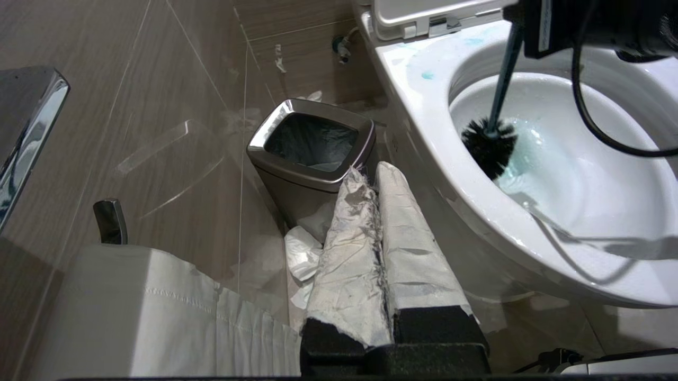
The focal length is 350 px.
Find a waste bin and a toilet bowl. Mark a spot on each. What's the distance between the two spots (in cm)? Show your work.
Waste bin: pixel (311, 141), depth ≈ 75.2 cm
Toilet bowl: pixel (606, 226), depth ≈ 48.2 cm
Gap in the image plane ≈ 45.9 cm
Depth gap = 75.2 - 48.2 = 27.0 cm
Distance = sqrt(gap in the image plane^2 + depth gap^2) = sqrt(45.9^2 + 27.0^2) = 53.3 cm
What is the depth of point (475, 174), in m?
0.420
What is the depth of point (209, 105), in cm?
54.5
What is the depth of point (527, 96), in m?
0.576
